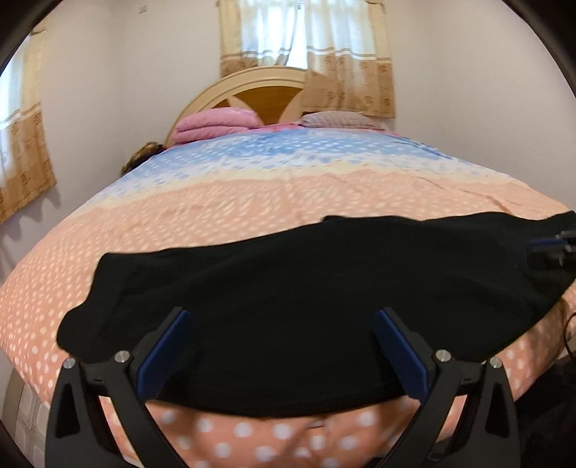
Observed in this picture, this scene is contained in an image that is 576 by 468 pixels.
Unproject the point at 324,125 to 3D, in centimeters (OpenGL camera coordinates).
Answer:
(31.0, 85.4, -136.9)

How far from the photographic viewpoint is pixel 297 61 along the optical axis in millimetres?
1363

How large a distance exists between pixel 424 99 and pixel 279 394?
245.2cm

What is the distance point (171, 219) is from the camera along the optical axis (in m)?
0.316

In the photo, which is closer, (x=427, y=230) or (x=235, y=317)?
(x=235, y=317)

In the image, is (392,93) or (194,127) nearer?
(194,127)

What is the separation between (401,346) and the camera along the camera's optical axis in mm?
79

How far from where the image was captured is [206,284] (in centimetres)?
16.5

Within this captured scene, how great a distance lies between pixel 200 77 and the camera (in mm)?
1398

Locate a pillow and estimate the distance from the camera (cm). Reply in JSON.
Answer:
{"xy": [338, 119], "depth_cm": 138.5}

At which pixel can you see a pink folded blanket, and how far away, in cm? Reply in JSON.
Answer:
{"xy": [216, 121], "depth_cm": 125.2}

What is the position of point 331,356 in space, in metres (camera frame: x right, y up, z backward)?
(0.029, -0.065, -0.115)

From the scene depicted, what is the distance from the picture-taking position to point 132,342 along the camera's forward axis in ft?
0.395

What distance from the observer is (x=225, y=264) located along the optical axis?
0.179 meters

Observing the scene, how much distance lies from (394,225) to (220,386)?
19.4 cm

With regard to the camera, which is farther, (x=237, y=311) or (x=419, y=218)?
(x=419, y=218)

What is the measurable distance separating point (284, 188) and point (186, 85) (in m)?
1.865

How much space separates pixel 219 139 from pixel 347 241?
46.42 inches

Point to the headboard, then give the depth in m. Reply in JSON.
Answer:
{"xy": [259, 86], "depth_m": 1.453}

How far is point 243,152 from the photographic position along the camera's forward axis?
68.5 centimetres

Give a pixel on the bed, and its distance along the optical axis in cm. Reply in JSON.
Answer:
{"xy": [252, 202], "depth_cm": 34.1}
